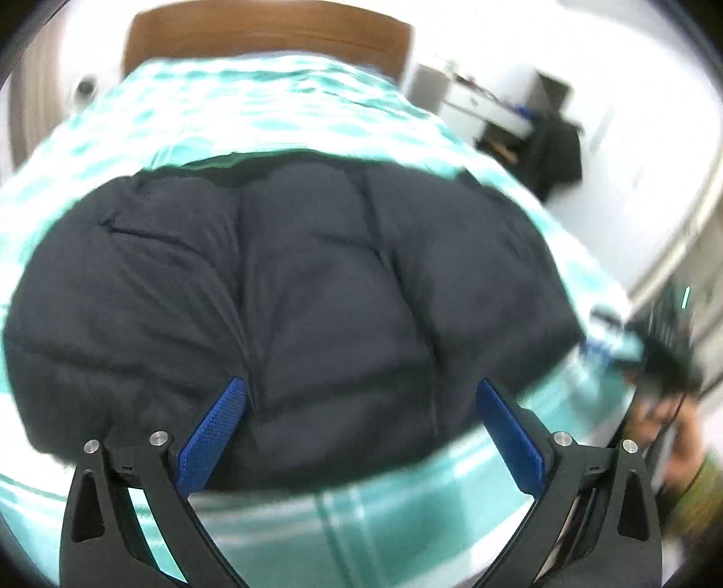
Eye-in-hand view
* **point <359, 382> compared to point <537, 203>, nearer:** Point <359, 382>.
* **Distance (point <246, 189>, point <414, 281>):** 172 mm.
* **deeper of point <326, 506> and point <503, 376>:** Point <503, 376>.
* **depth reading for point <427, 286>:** 206 mm.
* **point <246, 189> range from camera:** 230 mm.
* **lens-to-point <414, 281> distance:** 210 mm.
